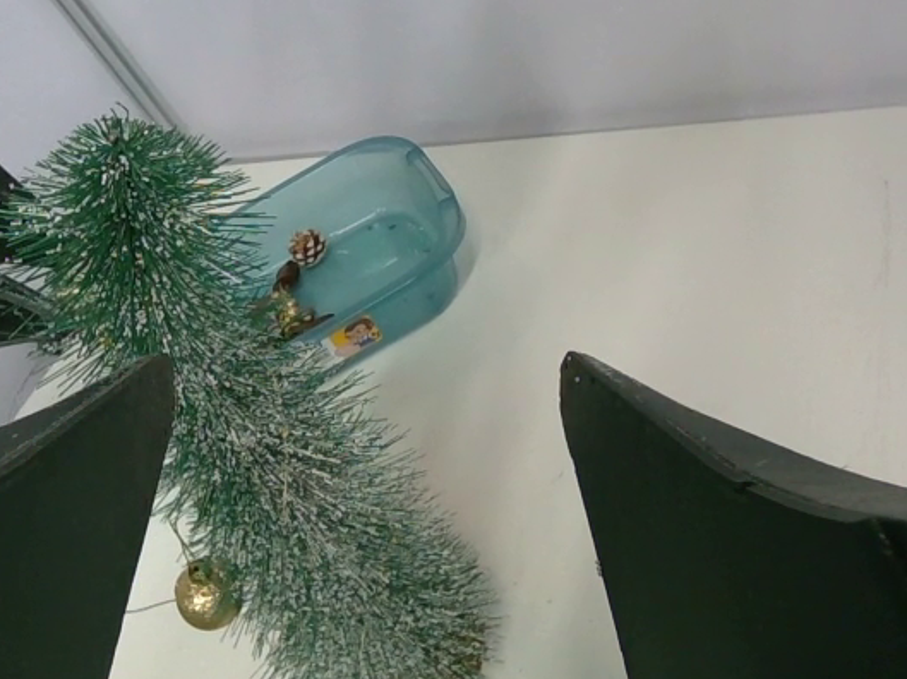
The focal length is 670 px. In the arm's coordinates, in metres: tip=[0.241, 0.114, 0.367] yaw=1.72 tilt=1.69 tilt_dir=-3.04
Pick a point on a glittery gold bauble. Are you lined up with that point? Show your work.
Glittery gold bauble: pixel (208, 597)
Spot straight below the gripper: below the picture
Error right in the picture ≈ -0.182 m
Error up in the picture ≈ 0.048 m
Picture right, in the arm's axes = (cos(yaw), sin(yaw)) = (cos(1.72), sin(1.72)) = (-0.149, 0.989)
Picture up, in the arm's axes = (-sin(yaw), cos(yaw)) = (-0.989, -0.149)
Move = error right × picture right + error up × picture up = -0.182 × (-0.149, 0.989) + 0.048 × (-0.989, -0.149) = (-0.020, -0.187) m
New position = tip + move = (0.241, 0.114) + (-0.020, -0.187) = (0.221, -0.073) m
Length of the move = √((-0.020)² + (-0.187)²) = 0.188 m
Lined up (within 0.02 m)? 0.188 ≥ 0.02, so no
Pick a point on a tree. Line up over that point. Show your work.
Tree: pixel (290, 486)
Spot straight below the gripper: below the picture
Error right in the picture ≈ -0.080 m
Error up in the picture ≈ 0.043 m
Picture right, in the arm's axes = (cos(yaw), sin(yaw)) = (cos(1.72), sin(1.72)) = (-0.149, 0.989)
Picture up, in the arm's axes = (-sin(yaw), cos(yaw)) = (-0.989, -0.149)
Move = error right × picture right + error up × picture up = -0.080 × (-0.149, 0.989) + 0.043 × (-0.989, -0.149) = (-0.031, -0.086) m
New position = tip + move = (0.241, 0.114) + (-0.031, -0.086) = (0.210, 0.028) m
Length of the move = √((-0.031)² + (-0.086)²) = 0.091 m
Lined up before moving (within 0.02 m)? 0.091 ≥ 0.02, so no
